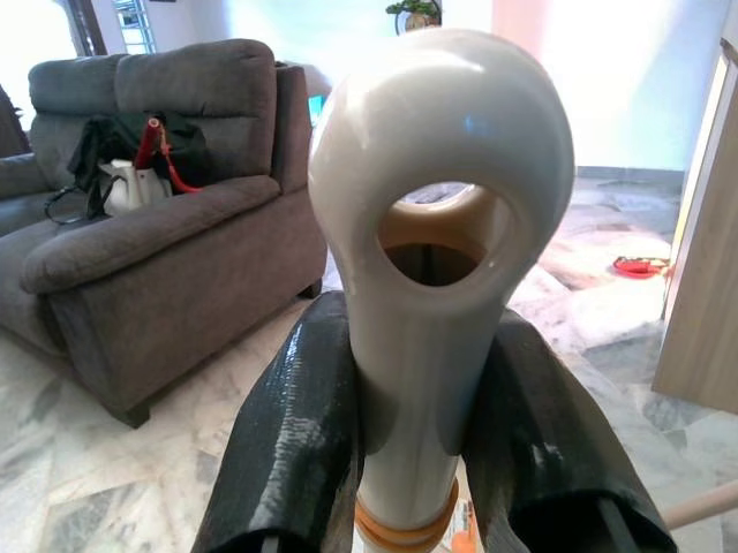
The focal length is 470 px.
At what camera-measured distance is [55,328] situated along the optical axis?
3.694ft

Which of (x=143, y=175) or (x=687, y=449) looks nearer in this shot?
(x=687, y=449)

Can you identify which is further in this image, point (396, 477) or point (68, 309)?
point (68, 309)

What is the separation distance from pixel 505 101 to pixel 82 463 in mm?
1429

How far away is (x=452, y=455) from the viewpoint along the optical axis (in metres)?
0.086

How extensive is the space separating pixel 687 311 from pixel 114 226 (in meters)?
1.317

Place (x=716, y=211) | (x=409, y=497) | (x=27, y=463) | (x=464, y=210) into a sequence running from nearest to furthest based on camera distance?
(x=464, y=210) < (x=409, y=497) < (x=716, y=211) < (x=27, y=463)

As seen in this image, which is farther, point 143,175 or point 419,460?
point 143,175

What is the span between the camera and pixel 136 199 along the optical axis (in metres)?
1.346

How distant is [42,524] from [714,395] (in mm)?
1579

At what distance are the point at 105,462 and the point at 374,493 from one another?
134.8cm

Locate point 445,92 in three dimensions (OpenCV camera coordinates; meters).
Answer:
(0.011, -0.028, 0.073)

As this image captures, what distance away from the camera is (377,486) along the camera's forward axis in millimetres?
88

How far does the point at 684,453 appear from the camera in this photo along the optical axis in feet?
3.416

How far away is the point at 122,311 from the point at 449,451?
1118 millimetres

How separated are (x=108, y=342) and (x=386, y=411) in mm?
1161

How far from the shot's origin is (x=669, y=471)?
1.004 metres

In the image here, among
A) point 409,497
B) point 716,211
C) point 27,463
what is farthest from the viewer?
point 27,463

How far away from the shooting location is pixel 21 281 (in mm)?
1008

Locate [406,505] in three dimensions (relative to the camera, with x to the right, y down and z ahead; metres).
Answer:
(0.007, 0.046, 0.093)

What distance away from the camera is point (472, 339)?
0.213 ft

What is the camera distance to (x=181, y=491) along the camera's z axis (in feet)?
3.532

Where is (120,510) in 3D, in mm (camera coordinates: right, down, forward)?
(-566, 533, 1045)
